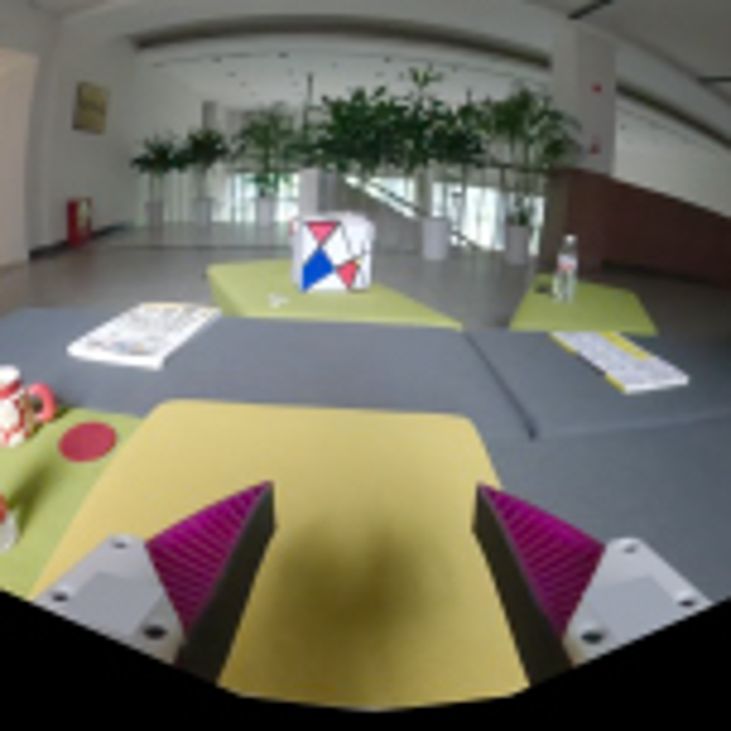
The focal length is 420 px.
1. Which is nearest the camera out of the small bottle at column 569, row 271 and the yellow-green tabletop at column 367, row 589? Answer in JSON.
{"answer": "yellow-green tabletop"}
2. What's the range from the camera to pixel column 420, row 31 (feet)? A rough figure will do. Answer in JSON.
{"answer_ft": 14}
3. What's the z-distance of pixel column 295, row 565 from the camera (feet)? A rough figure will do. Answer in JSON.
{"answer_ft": 1}
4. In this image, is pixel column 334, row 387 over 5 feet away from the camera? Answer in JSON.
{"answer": false}
